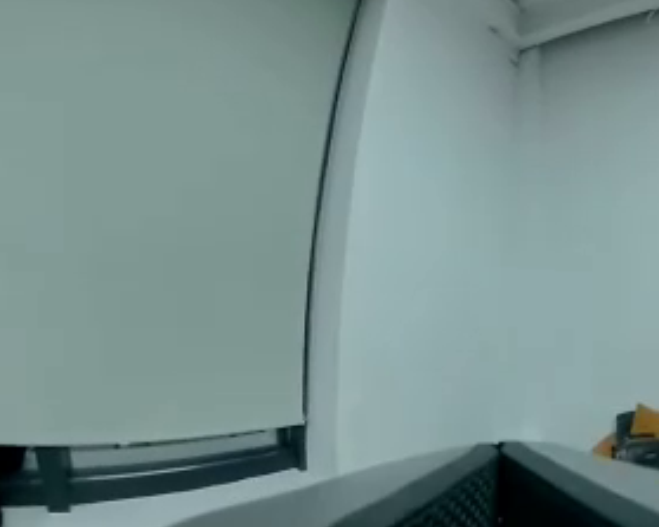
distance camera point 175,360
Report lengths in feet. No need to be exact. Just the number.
4
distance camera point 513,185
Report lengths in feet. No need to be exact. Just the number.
6
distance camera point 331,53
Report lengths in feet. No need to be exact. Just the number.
5
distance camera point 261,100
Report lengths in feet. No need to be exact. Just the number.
4
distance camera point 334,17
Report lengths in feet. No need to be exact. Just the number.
5
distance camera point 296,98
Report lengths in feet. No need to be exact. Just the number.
4
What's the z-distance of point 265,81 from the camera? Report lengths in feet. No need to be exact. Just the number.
4
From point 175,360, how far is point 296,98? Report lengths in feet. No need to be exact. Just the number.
3
